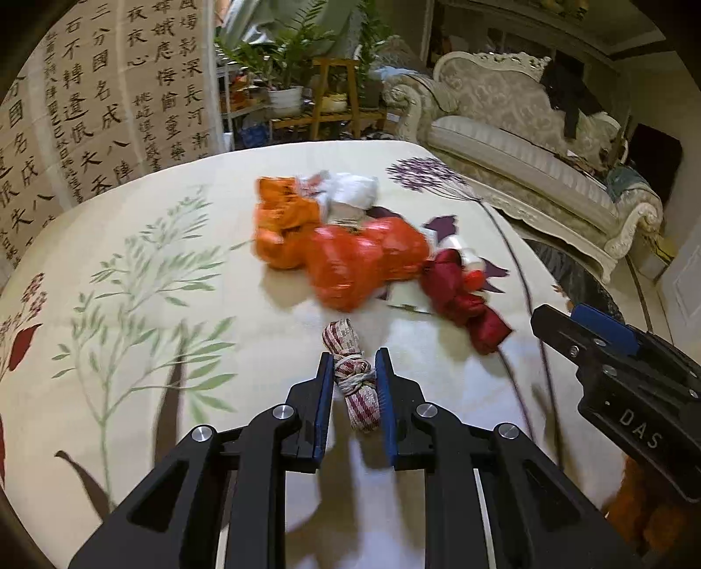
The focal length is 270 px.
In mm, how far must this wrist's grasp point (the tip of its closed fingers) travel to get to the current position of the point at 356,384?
18

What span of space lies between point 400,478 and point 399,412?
56mm

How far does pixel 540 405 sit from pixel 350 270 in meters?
0.143

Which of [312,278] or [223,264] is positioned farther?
[223,264]

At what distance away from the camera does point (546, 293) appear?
0.606 feet

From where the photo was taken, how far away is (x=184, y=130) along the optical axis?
0.678 m

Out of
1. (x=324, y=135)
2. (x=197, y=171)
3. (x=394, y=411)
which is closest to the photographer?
(x=394, y=411)

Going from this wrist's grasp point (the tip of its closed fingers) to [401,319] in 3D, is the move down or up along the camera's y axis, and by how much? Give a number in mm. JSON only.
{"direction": "up", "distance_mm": 19}

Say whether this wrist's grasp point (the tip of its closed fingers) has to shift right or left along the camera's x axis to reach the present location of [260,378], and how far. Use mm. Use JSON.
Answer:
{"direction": "left", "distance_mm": 50}

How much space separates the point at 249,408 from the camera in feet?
0.401

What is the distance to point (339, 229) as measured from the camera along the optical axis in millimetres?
152

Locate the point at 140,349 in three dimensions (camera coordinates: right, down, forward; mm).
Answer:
(-141, 37, 134)

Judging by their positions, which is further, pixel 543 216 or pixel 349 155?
pixel 543 216

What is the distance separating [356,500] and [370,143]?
0.434 meters

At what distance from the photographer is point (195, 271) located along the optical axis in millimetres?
182

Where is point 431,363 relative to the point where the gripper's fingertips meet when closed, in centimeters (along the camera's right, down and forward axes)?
(4.5, 0.5, 1.6)

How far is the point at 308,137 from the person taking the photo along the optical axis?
1083 millimetres

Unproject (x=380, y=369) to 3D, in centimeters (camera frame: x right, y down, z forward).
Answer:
(1.1, 3.1, 10.8)

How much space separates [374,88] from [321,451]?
1423 mm

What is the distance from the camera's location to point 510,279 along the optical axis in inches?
7.62

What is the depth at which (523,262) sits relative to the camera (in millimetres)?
208

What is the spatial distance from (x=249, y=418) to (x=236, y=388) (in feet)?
0.062

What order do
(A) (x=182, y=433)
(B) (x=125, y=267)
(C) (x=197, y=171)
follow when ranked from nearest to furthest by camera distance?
(A) (x=182, y=433)
(B) (x=125, y=267)
(C) (x=197, y=171)

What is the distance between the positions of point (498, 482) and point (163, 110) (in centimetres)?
106.7

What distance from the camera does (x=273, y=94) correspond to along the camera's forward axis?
0.880 metres

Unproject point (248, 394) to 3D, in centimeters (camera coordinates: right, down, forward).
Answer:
(-5.6, 5.3, 12.8)
